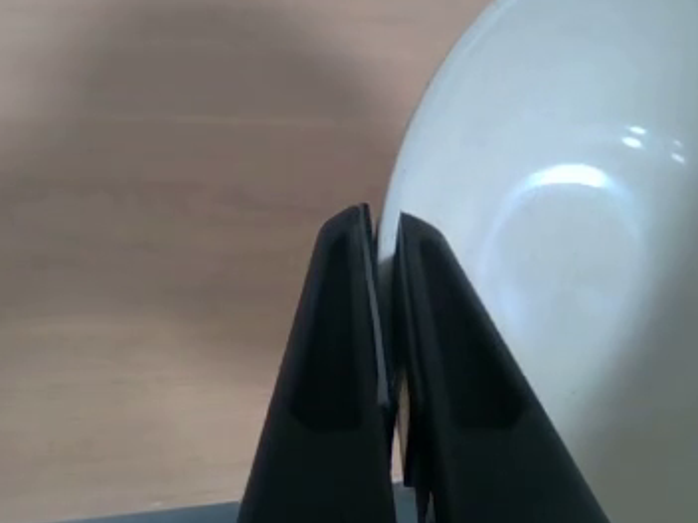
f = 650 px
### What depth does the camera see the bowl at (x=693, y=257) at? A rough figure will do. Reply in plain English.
19 cm, roughly.

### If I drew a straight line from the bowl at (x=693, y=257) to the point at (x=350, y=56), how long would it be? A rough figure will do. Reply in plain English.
Roughly 18 cm in a straight line.

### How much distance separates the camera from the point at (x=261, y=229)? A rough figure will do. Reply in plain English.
Maybe 27 cm.

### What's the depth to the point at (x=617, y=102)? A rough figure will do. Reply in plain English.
It's about 17 cm away.

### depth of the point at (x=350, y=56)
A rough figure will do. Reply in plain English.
Roughly 30 cm from the viewpoint.

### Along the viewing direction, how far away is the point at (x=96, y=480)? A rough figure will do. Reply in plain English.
About 23 cm.

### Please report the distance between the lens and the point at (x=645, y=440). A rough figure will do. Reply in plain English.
Around 19 cm.

